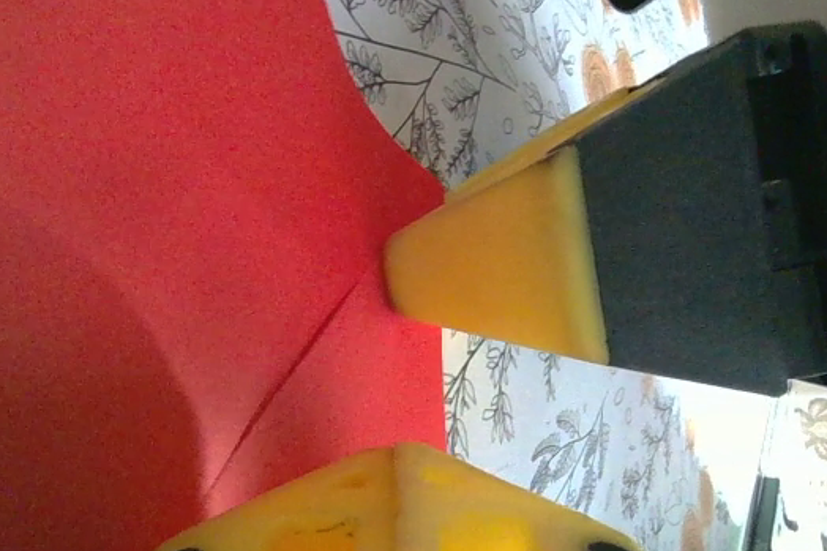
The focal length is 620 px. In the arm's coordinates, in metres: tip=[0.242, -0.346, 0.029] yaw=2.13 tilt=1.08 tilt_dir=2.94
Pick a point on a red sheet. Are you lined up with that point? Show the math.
Red sheet: at (79, 190)
Going straight down, the gripper lands at: (330, 473)
Offset right in the image ≈ -0.047 m
Offset up in the image ≈ 0.036 m
Image right, in the arm's axes = (cos(yaw), sin(yaw)) = (cos(2.13), sin(2.13)) = (-0.531, 0.848)
Image up, in the arm's axes = (-sin(yaw), cos(yaw)) = (-0.848, -0.531)
Move = offset right × image right + offset up × image up = -0.047 × (-0.531, 0.848) + 0.036 × (-0.848, -0.531) = (-0.006, -0.059) m
Goal = tip + move = (0.242, -0.346) + (-0.006, -0.059) = (0.236, -0.405) m
Distance to move = √((-0.006)² + (-0.059)²) = 0.059 m
Lined up (within 0.02 m)? 0.059 ≥ 0.02, so no
